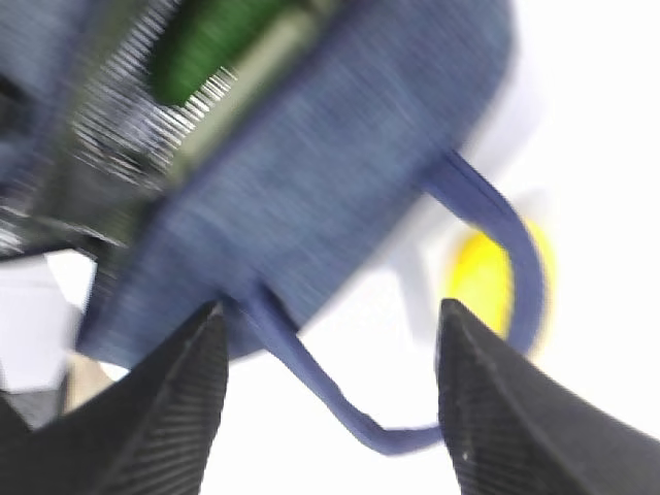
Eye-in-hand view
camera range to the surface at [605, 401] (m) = 0.23
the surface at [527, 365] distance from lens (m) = 0.09
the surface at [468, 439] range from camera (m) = 0.09
